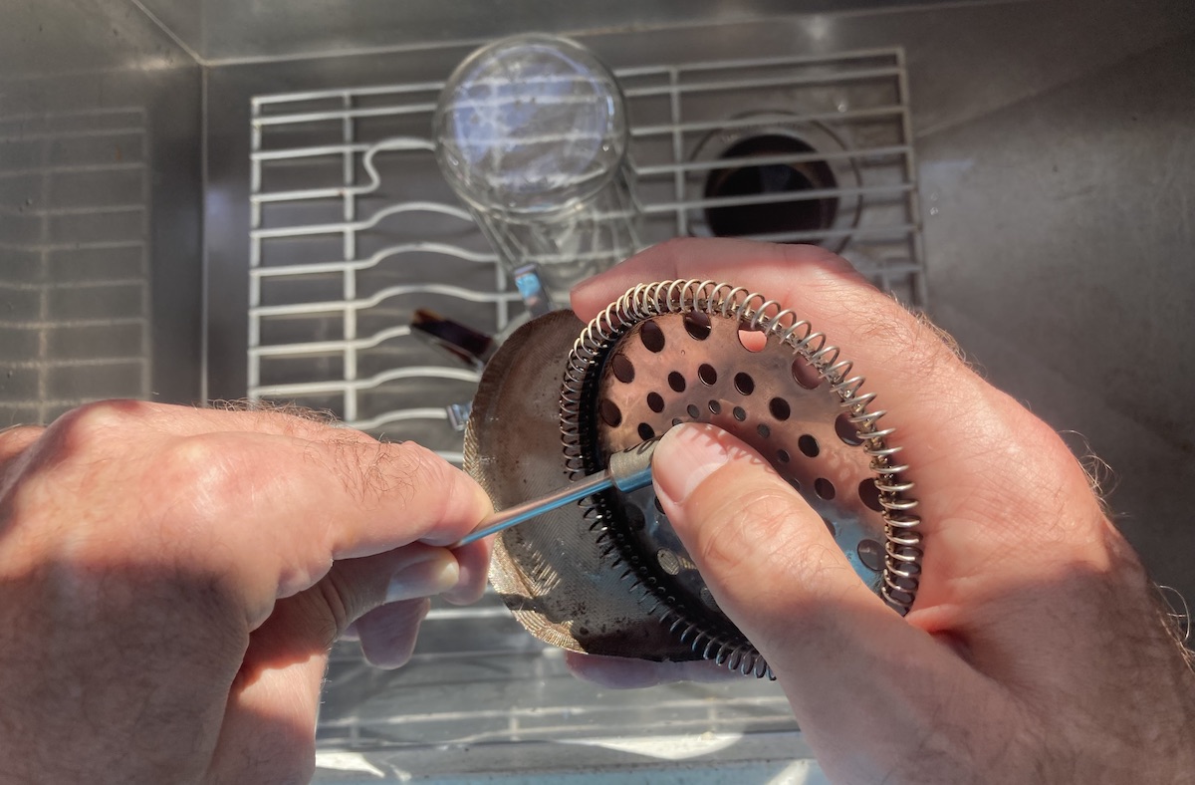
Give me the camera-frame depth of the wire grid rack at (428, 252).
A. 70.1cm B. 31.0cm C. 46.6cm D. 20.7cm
A
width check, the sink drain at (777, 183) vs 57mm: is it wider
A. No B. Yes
B
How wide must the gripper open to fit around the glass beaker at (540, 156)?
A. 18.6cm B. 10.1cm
B
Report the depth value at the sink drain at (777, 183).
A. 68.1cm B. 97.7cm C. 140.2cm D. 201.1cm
A
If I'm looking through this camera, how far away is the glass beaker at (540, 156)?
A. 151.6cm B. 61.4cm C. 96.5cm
B
